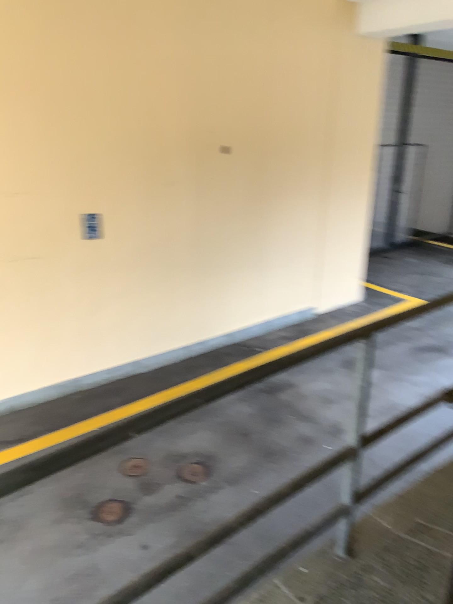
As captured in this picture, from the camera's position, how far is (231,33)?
15.4ft

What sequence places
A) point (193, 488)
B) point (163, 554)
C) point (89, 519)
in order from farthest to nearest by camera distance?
point (193, 488) → point (89, 519) → point (163, 554)

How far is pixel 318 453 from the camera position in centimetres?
387

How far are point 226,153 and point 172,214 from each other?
2.70ft

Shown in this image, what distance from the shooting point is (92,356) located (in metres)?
4.77

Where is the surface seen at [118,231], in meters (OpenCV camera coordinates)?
(-0.99, -0.59, 4.57)

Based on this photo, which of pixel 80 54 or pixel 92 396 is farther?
pixel 92 396

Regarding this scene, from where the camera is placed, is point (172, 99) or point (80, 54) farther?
point (172, 99)

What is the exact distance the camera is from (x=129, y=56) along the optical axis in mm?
4230

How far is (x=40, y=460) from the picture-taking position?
941 millimetres

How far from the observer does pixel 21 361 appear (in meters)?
4.38

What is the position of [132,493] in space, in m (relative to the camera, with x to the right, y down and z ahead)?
(-0.65, 1.38, 3.49)

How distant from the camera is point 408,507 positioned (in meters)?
2.15

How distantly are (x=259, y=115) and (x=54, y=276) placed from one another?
99.6 inches

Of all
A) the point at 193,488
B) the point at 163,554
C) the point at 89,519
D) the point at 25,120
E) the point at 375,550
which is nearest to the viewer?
the point at 375,550

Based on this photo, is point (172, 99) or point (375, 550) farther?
point (172, 99)

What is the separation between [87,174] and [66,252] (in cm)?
70

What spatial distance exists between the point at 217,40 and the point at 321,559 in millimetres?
4383

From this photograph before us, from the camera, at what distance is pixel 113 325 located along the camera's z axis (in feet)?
15.8

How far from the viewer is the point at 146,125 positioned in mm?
4445

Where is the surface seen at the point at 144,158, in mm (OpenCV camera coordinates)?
(-738, -1241, 4516)

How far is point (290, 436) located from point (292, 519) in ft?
3.40

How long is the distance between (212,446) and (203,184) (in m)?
2.47
